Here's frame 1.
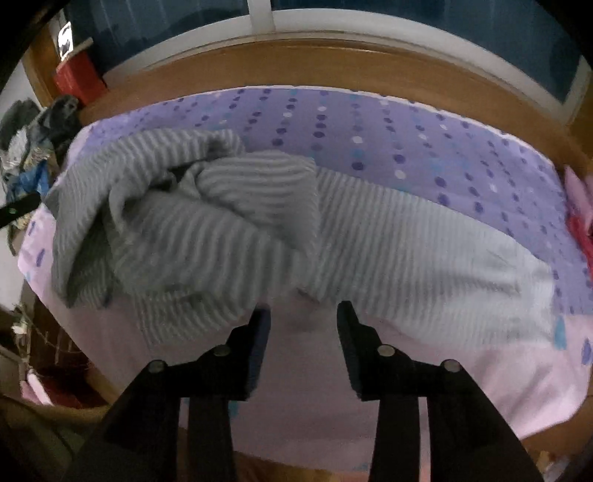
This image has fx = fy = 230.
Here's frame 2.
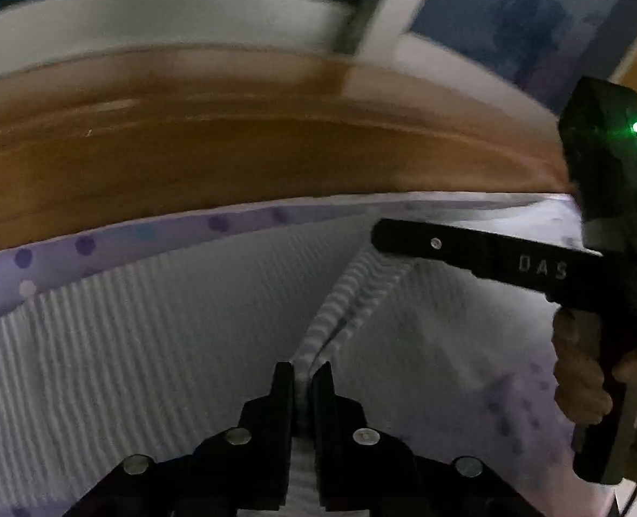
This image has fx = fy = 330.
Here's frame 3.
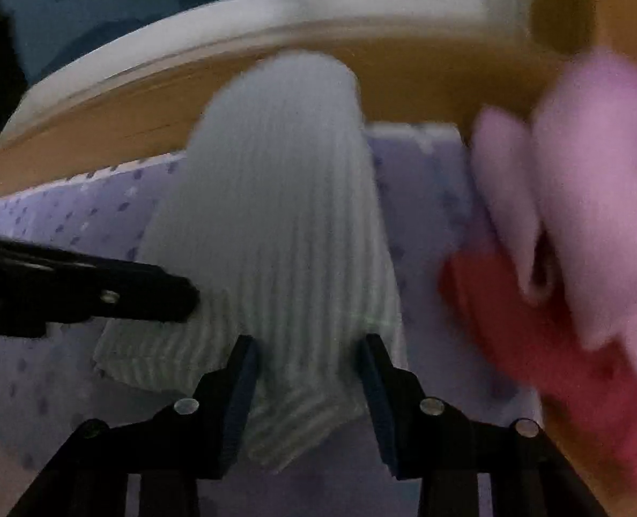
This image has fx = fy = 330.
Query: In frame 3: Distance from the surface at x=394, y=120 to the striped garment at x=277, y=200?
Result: It comes to 15.2 centimetres.
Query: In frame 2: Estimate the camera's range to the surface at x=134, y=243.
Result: It's 17.5 centimetres away.
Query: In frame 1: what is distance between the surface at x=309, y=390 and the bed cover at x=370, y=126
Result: The distance is about 26.1 centimetres.
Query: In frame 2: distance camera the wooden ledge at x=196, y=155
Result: I'd say 17.7 centimetres.
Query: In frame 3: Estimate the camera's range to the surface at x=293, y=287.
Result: It's roughly 13.4 centimetres from the lens.
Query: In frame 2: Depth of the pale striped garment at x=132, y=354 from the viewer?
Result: The camera is 14.2 centimetres from the pale striped garment at x=132, y=354.
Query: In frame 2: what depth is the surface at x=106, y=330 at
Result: The depth is 14.3 centimetres.
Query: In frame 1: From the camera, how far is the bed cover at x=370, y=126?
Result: Roughly 22.5 centimetres.
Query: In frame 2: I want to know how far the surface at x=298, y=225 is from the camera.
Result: It's 22.8 centimetres away.
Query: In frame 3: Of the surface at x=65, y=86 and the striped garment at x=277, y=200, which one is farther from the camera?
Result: The surface at x=65, y=86, it's more distant.
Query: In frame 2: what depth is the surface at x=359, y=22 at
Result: Depth: 25.8 centimetres.
